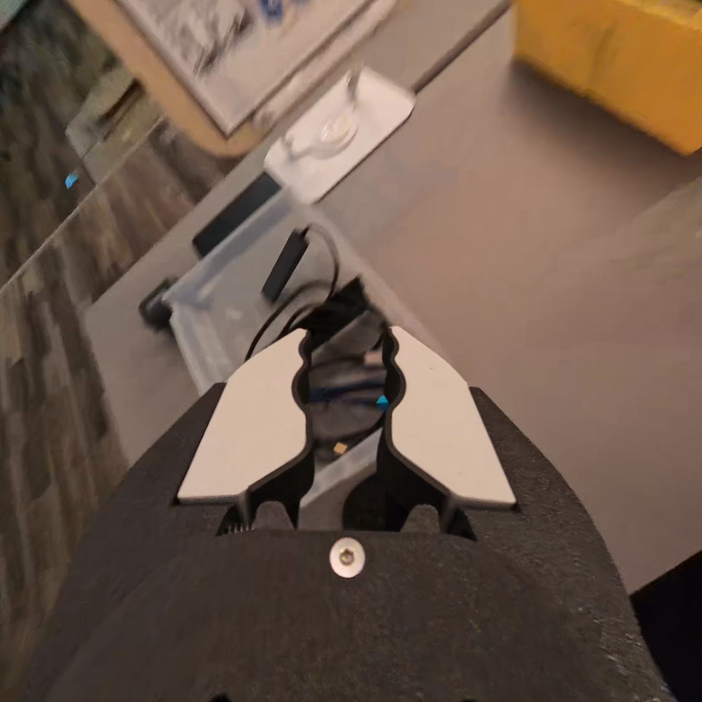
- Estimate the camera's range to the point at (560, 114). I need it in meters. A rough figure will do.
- I'd say 0.36m.
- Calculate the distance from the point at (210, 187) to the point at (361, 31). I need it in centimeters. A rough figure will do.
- Straight line: 175cm.
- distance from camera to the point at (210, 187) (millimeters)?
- 1719mm or so.
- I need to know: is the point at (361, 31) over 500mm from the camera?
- No.
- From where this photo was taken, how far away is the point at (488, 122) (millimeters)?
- I'd say 392mm.
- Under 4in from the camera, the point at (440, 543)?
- Yes.
